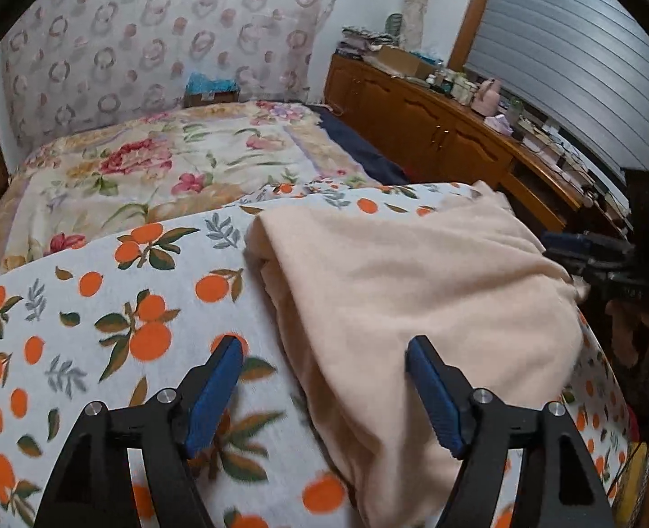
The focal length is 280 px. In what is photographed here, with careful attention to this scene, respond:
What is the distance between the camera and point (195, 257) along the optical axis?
0.176 m

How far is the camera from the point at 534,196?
90.6 centimetres

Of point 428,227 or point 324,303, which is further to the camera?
point 428,227

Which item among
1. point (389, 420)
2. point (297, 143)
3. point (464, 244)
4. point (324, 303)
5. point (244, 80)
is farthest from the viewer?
point (244, 80)

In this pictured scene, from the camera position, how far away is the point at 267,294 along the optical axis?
0.170m

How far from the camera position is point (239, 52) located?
4.431 ft

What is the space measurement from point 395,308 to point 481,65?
1940 millimetres

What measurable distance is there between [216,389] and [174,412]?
0.066ft

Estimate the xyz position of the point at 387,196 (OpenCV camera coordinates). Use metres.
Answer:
(0.062, -0.067, 0.268)

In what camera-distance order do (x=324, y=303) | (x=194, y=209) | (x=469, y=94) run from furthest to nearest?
(x=469, y=94) > (x=194, y=209) > (x=324, y=303)

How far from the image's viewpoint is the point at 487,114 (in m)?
1.167

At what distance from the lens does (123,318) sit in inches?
5.33

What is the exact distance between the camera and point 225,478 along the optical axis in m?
0.098

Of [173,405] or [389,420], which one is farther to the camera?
[389,420]

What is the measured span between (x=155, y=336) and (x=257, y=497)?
103 mm

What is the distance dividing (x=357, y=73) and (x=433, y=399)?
1.985m

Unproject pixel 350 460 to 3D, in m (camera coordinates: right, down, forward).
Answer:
(0.012, 0.092, 0.107)

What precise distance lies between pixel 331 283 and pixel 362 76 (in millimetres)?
1888

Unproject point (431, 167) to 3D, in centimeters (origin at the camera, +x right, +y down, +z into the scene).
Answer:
(56.9, -51.3, 134.7)

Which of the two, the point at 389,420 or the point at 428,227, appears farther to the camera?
the point at 428,227

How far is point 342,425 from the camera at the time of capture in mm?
114

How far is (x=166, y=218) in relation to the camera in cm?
53.0

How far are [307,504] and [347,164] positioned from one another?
886 millimetres
